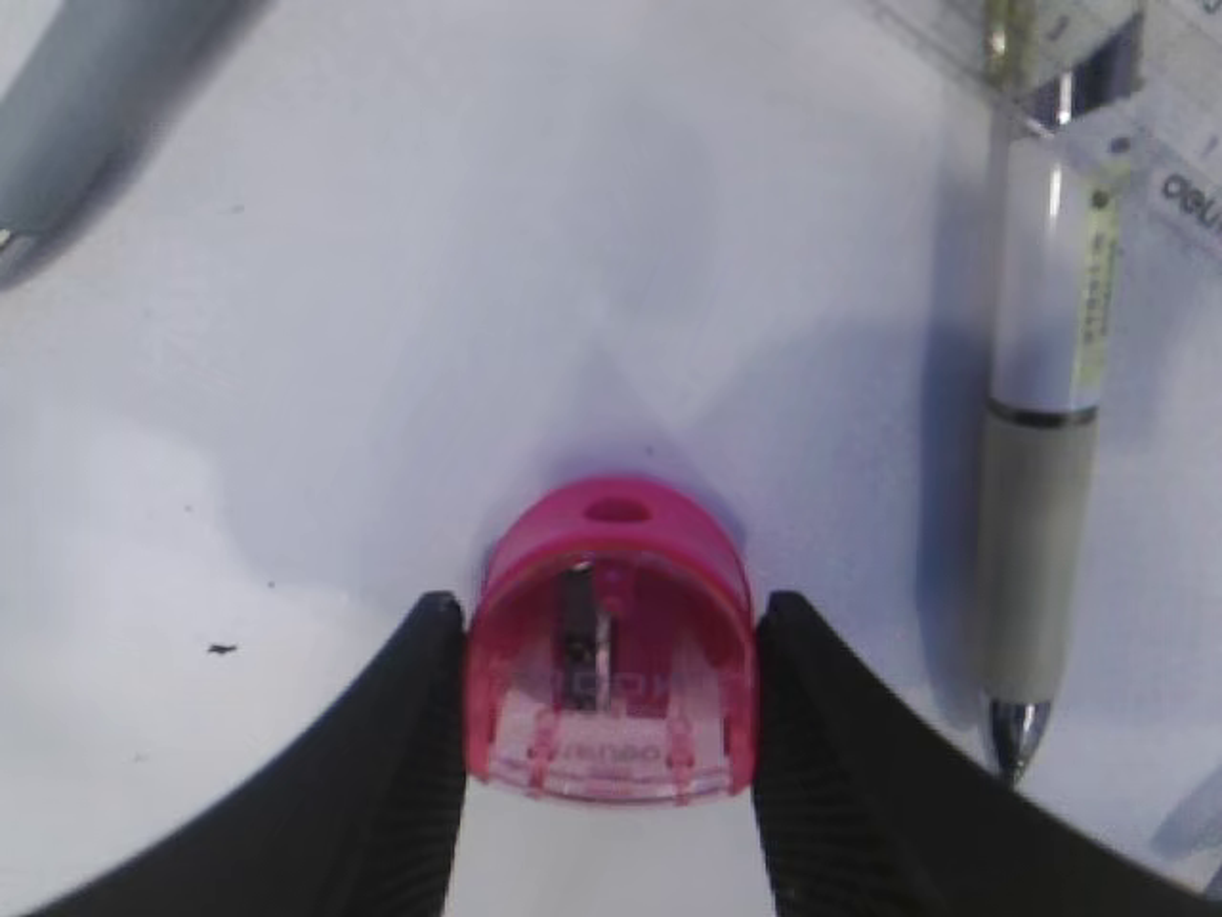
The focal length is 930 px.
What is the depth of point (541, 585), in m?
0.108
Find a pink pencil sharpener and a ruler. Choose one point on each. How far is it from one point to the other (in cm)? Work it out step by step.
Pink pencil sharpener: pixel (613, 648), depth ≈ 11.0 cm
Ruler: pixel (1173, 115), depth ≈ 9.4 cm
Difference across the image ≈ 8.0 cm
Depth difference = 11.0 - 9.4 = 1.6 cm
Straight-line distance = √(difference across the image² + depth difference²) = √(8.0² + 1.6²) = 8.2 cm
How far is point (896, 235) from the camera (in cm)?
10.9
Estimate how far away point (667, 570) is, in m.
0.105
